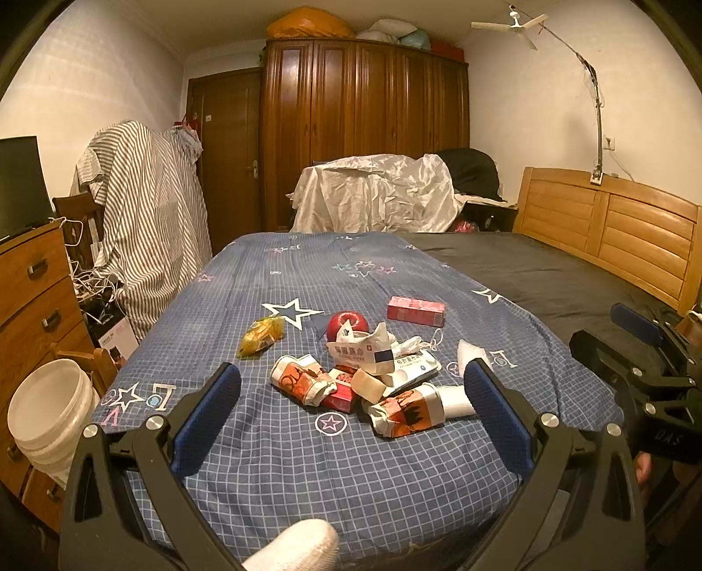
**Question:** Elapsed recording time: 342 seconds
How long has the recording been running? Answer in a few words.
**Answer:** 342 seconds

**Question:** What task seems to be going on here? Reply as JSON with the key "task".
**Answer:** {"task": "picking up or sorting small items on a bed with a gripper"}

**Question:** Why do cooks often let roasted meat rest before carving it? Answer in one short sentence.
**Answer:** Resting helps the meat keep more of its juices when it is cut.

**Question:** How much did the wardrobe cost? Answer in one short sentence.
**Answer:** I can't tell the wardrobe's price from a photo.

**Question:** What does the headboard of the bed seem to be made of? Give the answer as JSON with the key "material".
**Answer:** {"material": "wood"}

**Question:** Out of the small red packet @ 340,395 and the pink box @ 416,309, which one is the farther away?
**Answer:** The pink box is more distant.

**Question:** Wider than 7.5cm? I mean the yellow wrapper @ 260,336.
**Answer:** no

